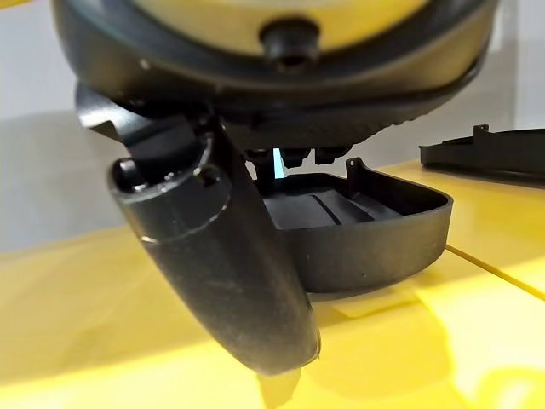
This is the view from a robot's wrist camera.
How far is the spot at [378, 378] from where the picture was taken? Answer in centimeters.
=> 8.7 centimeters
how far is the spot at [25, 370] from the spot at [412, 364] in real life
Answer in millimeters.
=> 176 millimeters
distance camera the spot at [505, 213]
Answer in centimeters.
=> 17.9 centimeters
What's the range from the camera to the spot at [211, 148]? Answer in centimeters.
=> 5.1 centimeters
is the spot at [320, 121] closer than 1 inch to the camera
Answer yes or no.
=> No
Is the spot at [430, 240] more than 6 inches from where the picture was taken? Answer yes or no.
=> No
